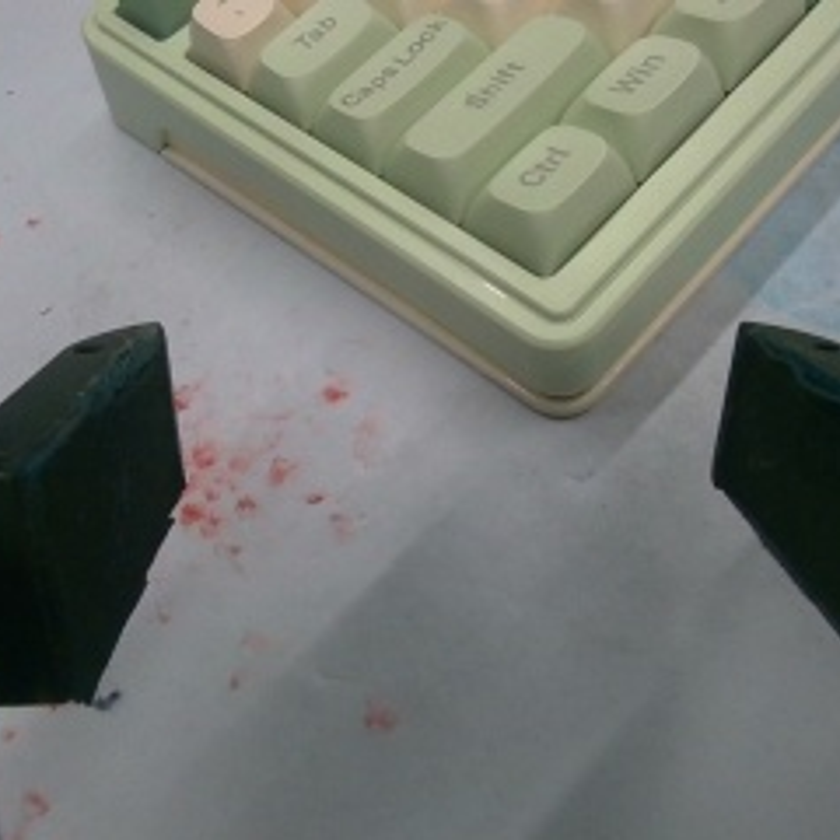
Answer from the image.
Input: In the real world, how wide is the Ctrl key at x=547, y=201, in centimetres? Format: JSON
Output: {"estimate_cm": 2.2}
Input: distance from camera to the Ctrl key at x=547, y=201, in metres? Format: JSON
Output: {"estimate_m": 0.113}
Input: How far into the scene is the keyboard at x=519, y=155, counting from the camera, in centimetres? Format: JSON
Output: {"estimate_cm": 11.9}
